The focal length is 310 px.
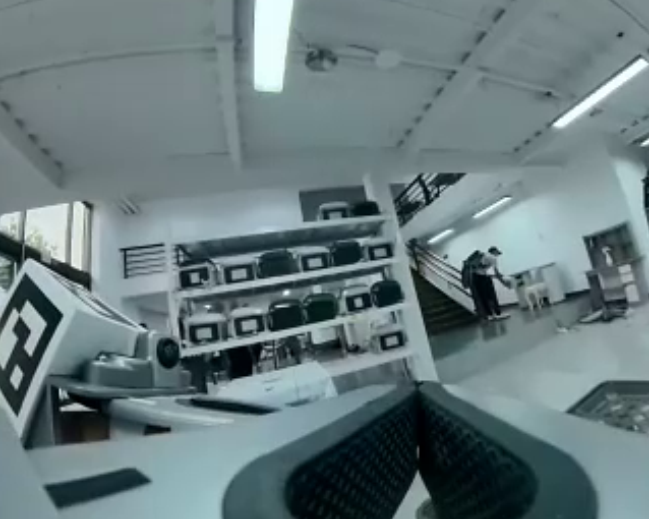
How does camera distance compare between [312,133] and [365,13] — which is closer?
[365,13]

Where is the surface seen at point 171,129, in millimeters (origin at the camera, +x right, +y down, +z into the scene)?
(-1522, -1200, 2845)

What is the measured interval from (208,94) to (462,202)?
3.859 m

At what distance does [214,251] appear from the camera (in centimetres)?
292.9

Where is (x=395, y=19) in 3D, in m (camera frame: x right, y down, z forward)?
(0.422, -1.772, 1.849)

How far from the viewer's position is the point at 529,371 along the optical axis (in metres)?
2.693

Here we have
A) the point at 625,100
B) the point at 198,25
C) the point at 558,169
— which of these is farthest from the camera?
the point at 558,169

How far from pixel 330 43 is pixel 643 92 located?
171.11 inches

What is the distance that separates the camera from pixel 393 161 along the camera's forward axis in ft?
12.028

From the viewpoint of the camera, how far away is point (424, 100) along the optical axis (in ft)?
9.192

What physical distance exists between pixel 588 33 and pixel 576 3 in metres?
0.483

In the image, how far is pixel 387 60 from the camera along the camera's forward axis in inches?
73.54

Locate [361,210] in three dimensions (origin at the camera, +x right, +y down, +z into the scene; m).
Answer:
(0.355, -0.488, 3.060)

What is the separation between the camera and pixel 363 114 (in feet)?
9.823

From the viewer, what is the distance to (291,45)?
2075 mm

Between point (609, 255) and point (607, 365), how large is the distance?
8.380 ft

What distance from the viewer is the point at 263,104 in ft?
8.903

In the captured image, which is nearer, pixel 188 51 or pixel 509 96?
pixel 188 51

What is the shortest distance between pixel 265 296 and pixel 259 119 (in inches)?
68.03

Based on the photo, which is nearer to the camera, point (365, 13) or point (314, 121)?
point (365, 13)

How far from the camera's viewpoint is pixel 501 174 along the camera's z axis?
4.063 metres

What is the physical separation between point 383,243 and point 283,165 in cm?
144.6

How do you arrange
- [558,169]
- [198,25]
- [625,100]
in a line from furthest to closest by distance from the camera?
1. [558,169]
2. [625,100]
3. [198,25]
